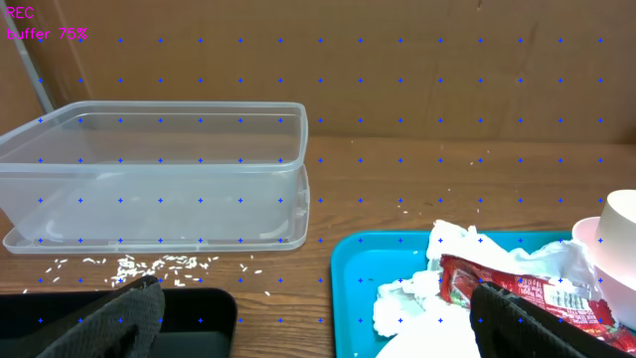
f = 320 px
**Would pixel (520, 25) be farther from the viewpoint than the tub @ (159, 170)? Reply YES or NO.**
YES.

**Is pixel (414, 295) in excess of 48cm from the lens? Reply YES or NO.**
NO.

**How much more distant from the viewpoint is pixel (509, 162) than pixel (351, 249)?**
19.5cm.

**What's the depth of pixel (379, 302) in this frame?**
29.1cm.

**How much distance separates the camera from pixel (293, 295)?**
30.2cm.

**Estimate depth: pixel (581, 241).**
28.9cm.

